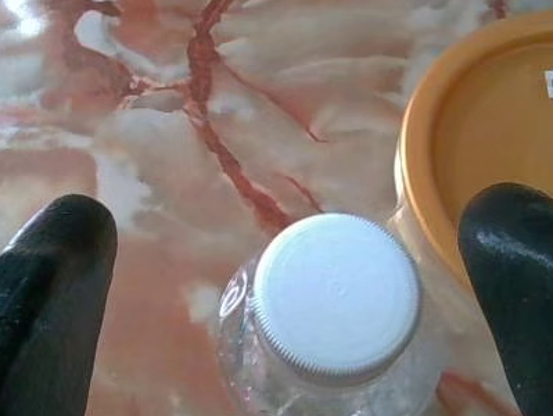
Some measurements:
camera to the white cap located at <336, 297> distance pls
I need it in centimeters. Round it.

9

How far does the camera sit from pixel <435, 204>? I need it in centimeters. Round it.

18

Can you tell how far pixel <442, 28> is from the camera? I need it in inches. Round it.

11

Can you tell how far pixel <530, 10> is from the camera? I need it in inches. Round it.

11

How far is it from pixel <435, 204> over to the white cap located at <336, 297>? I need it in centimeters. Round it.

10

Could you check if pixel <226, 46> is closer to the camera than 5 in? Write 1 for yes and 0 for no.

0

